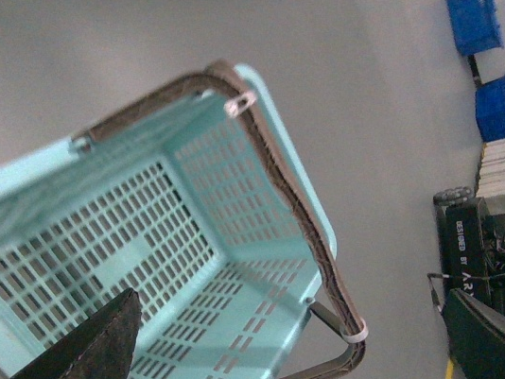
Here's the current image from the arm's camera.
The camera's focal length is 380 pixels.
### how far till the fingertips are even with the basket at pixel (8, 191)
5.7 inches

### Tell me whether the basket at pixel (8, 191) is left or right of the end effector.
Left

